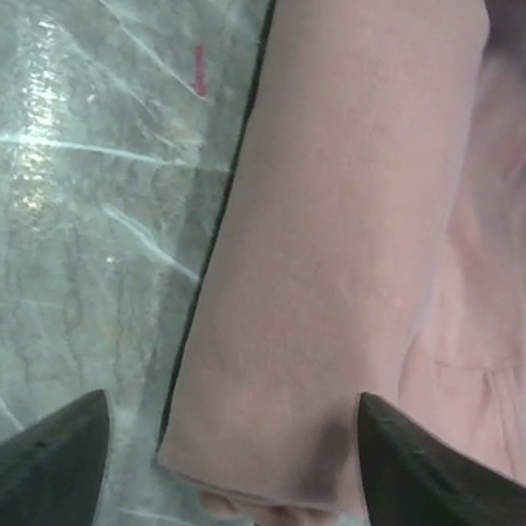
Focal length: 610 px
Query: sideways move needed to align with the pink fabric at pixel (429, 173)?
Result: 5.7 centimetres to the right
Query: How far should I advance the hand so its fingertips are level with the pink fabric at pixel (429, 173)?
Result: 6.8 centimetres
